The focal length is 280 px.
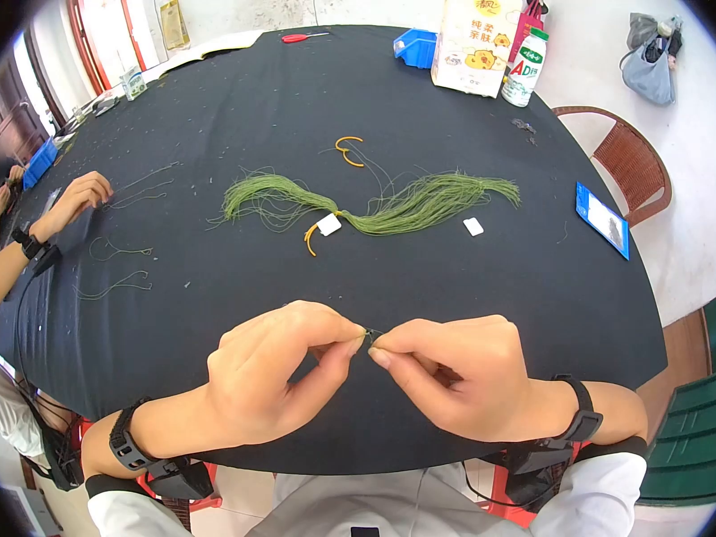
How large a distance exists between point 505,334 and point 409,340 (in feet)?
0.161

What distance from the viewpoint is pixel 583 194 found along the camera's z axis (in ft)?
1.066

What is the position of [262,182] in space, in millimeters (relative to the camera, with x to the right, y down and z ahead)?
(-112, -101, 299)

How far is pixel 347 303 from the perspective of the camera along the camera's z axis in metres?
0.242

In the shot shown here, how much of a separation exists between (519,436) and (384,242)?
20.8 centimetres

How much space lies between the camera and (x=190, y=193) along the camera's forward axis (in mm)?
291

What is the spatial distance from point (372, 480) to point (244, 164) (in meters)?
0.449

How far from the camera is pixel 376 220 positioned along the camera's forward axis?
0.281 metres

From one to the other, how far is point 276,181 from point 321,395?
24.9 cm

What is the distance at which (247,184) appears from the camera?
0.298 metres

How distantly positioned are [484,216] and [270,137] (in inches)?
12.04

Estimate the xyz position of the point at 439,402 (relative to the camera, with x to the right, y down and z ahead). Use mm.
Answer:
(42, 68, 125)

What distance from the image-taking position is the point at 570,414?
13.5 cm

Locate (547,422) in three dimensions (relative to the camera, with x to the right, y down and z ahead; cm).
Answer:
(12.3, 9.9, 12.6)

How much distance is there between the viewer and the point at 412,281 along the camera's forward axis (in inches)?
10.00

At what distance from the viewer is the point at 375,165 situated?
1.041 ft

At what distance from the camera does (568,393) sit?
5.70 inches
